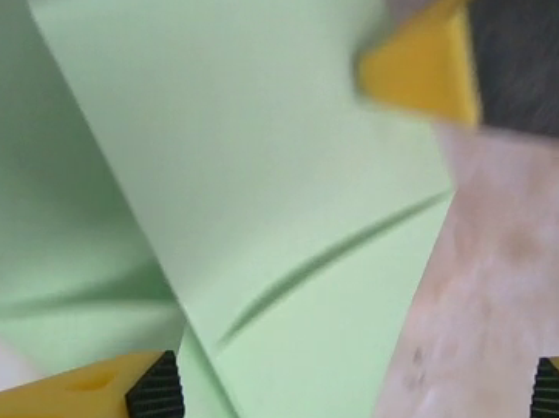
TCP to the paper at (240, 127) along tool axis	82 millimetres
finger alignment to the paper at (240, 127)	left by 32 millimetres, then up by 8 millimetres
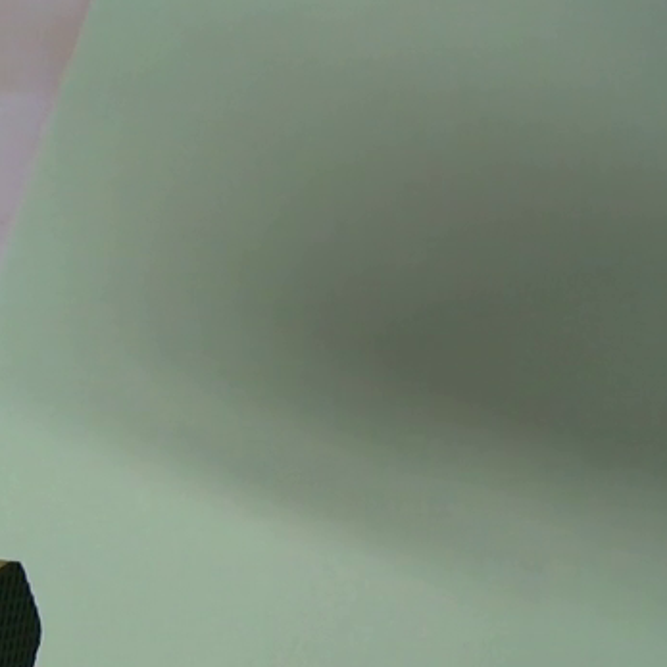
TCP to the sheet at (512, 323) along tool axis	59 millimetres
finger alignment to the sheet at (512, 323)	right by 21 millimetres, then up by 8 millimetres
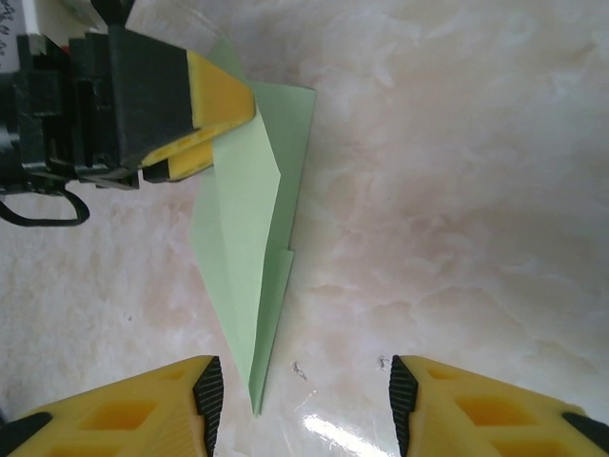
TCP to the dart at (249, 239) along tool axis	107 millimetres
